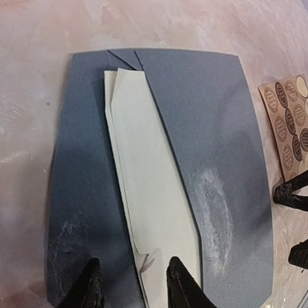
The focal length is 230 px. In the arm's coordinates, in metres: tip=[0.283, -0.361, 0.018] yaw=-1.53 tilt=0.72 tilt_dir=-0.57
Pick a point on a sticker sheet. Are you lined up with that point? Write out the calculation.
Sticker sheet: pixel (291, 124)
Going straight down, the gripper lands at: (124, 259)
Error right in the picture ≈ 0.183 m
Error up in the picture ≈ 0.088 m
Picture right, in the arm's axes = (cos(yaw), sin(yaw)) = (cos(-1.53), sin(-1.53)) = (0.041, -0.999)
Picture up, in the arm's axes = (-sin(yaw), cos(yaw)) = (0.999, 0.041)
Move = error right * picture right + error up * picture up = 0.183 * (0.041, -0.999) + 0.088 * (0.999, 0.041) = (0.095, -0.179) m
Goal = tip + move = (0.283, -0.361) + (0.095, -0.179) = (0.378, -0.540) m
Distance to move = sqrt(0.095^2 + (-0.179)^2) = 0.203 m
Lined up (within 0.02 m)? 0.203 >= 0.02, so no
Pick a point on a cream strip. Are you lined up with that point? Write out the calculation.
Cream strip: pixel (143, 179)
Going straight down, the gripper lands at: (124, 259)
Error right in the picture ≈ 0.012 m
Error up in the picture ≈ 0.041 m
Picture right, in the arm's axes = (cos(yaw), sin(yaw)) = (cos(-1.53), sin(-1.53)) = (0.041, -0.999)
Picture up, in the arm's axes = (-sin(yaw), cos(yaw)) = (0.999, 0.041)
Move = error right * picture right + error up * picture up = 0.012 * (0.041, -0.999) + 0.041 * (0.999, 0.041) = (0.041, -0.010) m
Goal = tip + move = (0.283, -0.361) + (0.041, -0.010) = (0.324, -0.371) m
Distance to move = sqrt(0.041^2 + (-0.010)^2) = 0.042 m
Lined up (within 0.02 m)? 0.042 >= 0.02, so no
